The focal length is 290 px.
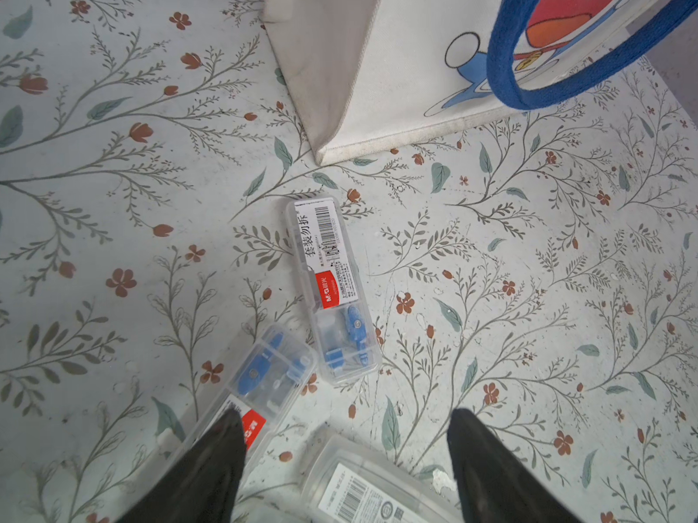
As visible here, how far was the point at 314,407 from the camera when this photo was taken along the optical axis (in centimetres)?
20.0

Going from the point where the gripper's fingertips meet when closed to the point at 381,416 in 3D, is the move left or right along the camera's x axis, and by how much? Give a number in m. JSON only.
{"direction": "right", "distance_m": 0.020}

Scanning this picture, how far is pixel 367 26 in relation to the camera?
149 mm

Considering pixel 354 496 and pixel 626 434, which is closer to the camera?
pixel 354 496

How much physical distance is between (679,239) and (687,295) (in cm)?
6.3

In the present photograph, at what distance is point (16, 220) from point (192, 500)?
0.222 meters

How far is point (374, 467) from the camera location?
0.187 metres

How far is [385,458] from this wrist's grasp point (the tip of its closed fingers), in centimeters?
12.8

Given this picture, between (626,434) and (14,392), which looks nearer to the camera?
(14,392)

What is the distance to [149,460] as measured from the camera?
0.172 m

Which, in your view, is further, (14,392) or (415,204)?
(415,204)

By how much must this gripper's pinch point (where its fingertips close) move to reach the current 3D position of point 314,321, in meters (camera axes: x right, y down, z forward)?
(-0.025, -0.012, 0.103)

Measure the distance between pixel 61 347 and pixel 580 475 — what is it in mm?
373

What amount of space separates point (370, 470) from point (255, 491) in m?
0.070

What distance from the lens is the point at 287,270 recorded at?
0.715ft

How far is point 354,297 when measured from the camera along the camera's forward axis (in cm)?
20.7

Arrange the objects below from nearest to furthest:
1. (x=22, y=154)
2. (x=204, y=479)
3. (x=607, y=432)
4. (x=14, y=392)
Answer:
(x=204, y=479)
(x=14, y=392)
(x=22, y=154)
(x=607, y=432)

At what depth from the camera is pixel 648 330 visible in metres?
0.288

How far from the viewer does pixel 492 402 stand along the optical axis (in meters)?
0.229

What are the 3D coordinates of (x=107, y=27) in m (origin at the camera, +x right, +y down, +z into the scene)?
(-0.185, -0.169, 0.227)

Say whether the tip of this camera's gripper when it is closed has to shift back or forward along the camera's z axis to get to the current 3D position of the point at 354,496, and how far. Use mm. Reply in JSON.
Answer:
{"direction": "forward", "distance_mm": 81}

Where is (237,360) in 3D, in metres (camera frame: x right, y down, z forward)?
(-0.073, 0.061, 0.196)

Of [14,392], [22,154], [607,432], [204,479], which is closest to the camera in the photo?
[204,479]

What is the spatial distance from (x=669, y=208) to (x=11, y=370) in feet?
2.002

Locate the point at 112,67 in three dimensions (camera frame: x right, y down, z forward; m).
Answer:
(-0.176, -0.136, 0.221)

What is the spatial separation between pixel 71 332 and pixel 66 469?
0.225ft

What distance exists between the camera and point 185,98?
228 mm
